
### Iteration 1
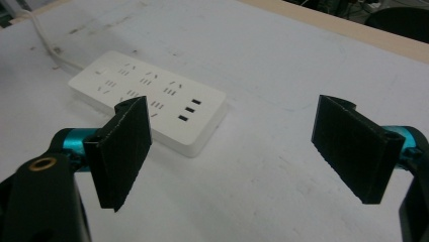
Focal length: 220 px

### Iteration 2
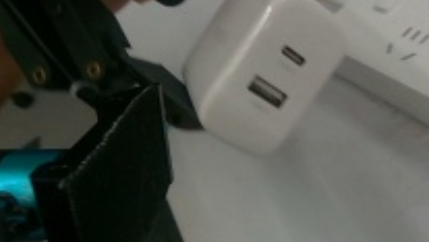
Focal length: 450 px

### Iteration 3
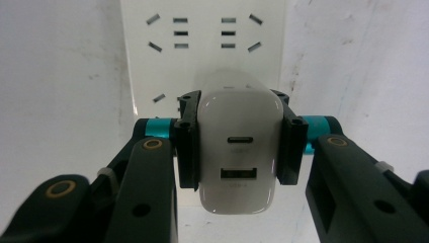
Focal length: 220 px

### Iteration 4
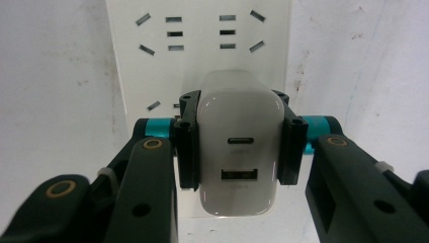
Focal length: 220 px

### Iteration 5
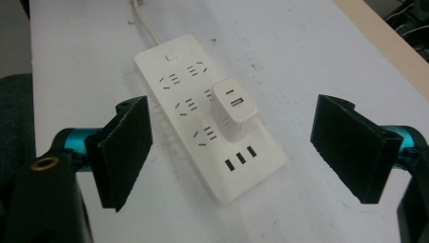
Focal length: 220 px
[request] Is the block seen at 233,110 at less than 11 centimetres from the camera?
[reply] No
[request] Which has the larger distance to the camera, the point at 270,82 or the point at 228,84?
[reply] The point at 270,82
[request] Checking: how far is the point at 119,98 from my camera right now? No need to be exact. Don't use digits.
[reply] Twenty-nine centimetres
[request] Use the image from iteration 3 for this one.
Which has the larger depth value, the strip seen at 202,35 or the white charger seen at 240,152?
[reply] The strip
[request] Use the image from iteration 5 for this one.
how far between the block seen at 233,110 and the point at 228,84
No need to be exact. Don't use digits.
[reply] Three centimetres
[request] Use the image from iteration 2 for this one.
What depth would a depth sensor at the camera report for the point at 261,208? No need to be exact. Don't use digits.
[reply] Twenty-six centimetres
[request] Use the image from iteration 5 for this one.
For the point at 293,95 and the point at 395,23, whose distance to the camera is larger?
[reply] The point at 395,23
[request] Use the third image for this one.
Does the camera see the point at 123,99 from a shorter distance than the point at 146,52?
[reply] No
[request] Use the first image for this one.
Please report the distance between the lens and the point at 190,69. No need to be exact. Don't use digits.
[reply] Thirty-five centimetres
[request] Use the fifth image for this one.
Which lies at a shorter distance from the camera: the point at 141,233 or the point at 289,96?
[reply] The point at 141,233
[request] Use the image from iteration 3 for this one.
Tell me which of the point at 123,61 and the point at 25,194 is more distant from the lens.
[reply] The point at 25,194
